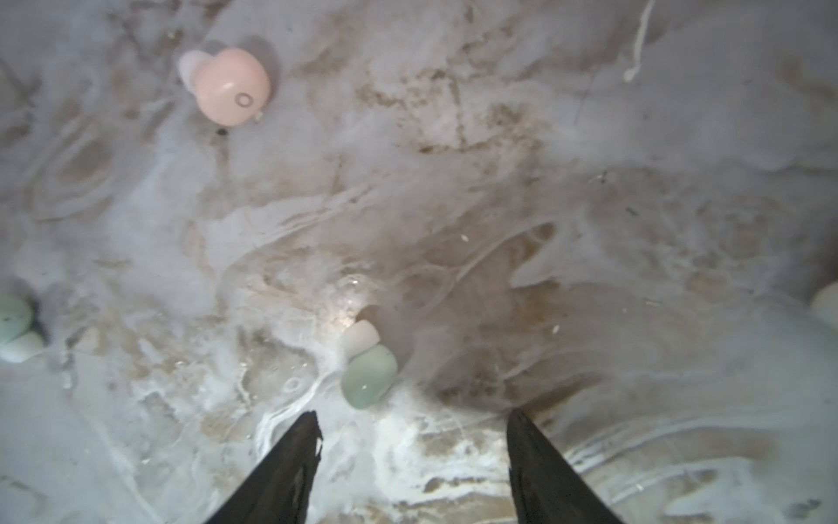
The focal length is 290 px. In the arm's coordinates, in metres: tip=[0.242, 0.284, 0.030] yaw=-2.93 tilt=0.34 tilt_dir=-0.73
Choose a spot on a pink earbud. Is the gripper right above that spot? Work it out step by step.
Pink earbud: at (228, 82)
Spot straight below the gripper: (417, 398)
Gap right in the image ≈ -0.052 m
Gap up in the image ≈ 0.097 m
Image right, in the arm's axes = (cos(yaw), sin(yaw)) = (cos(-2.93), sin(-2.93)) = (-0.978, -0.210)
Image up, in the arm's axes = (-sin(yaw), cos(yaw)) = (0.210, -0.978)
Move = gap right × image right + gap up × image up = -0.052 × (-0.978, -0.210) + 0.097 × (0.210, -0.978) = (0.071, -0.084) m
New position = tip + move = (0.242, 0.284) + (0.071, -0.084) = (0.313, 0.200) m
Length of the move = √(0.071² + (-0.084)²) = 0.110 m
Lined up (within 0.02 m)? 0.110 ≥ 0.02, so no
